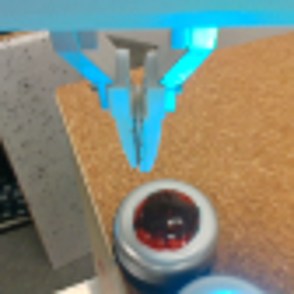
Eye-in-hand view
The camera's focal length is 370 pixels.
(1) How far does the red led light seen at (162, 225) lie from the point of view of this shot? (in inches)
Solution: approx. 8.8 inches
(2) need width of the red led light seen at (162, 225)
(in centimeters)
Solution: approx. 3.7 centimeters
